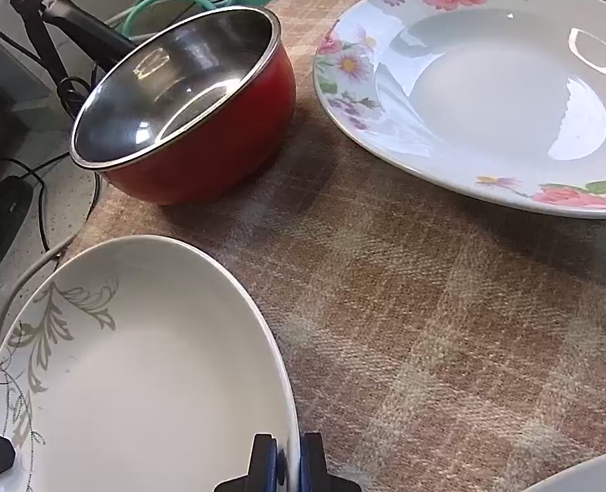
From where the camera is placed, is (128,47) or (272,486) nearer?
(272,486)

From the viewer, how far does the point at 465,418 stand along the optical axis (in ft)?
0.38

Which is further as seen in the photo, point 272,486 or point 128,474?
point 128,474

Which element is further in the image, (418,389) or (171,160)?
(171,160)

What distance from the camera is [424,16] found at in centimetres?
19.6

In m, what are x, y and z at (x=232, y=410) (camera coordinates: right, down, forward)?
(-0.025, 0.057, 0.136)

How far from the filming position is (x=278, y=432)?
11.6 cm

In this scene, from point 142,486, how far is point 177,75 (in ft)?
0.68

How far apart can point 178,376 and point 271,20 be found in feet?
0.52

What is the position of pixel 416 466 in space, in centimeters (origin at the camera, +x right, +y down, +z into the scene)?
(3.7, 6.8, 11.3)

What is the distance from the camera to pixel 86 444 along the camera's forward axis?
153mm

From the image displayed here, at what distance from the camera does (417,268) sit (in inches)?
5.82

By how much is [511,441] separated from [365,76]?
0.16 metres

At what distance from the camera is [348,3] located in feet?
0.87

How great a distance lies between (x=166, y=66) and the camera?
0.21m

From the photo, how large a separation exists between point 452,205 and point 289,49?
162 millimetres

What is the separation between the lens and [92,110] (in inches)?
7.61
